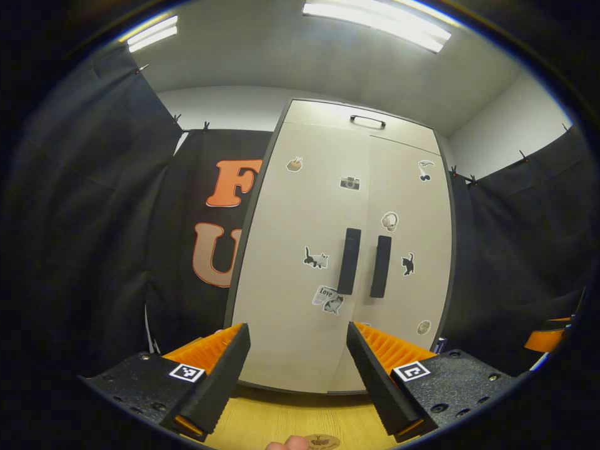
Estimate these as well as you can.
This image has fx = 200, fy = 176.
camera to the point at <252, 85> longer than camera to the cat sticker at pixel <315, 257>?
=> Yes.
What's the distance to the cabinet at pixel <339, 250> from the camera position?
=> 0.416 m.
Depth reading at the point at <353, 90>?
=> 1.328 m.
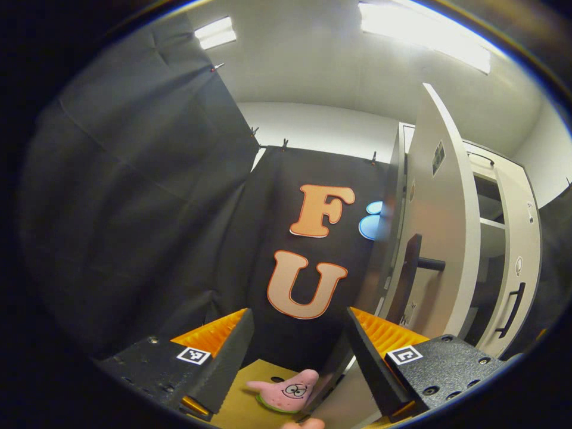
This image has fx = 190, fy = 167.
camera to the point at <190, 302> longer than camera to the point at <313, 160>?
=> No.
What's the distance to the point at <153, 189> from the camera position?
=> 0.479 m.
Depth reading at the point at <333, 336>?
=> 0.624 m.
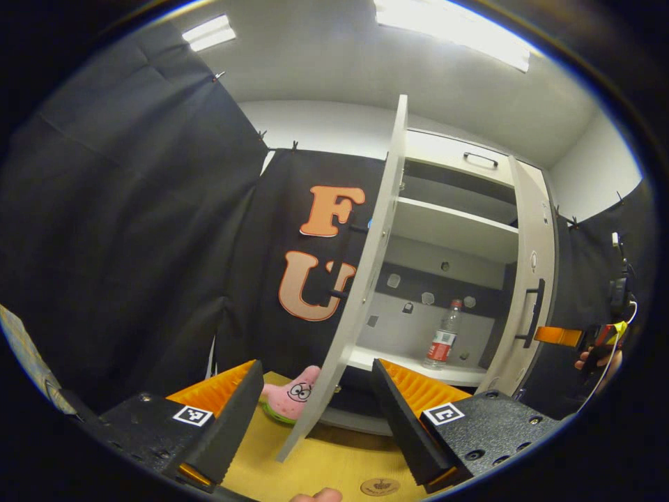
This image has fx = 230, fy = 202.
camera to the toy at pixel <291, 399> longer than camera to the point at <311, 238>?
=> No.
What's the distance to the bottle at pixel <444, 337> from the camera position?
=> 0.498 m.
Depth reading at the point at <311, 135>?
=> 1.342 m.
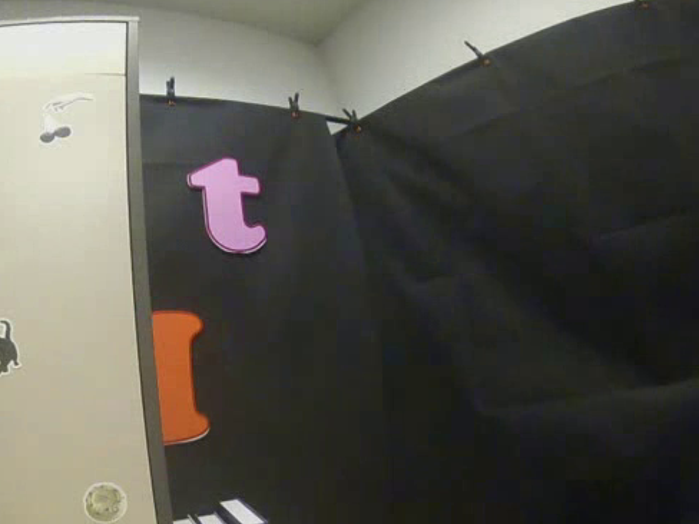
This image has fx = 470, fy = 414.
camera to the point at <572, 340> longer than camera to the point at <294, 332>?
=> No.
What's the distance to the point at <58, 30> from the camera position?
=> 0.479 m.
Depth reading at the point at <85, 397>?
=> 0.347 m.
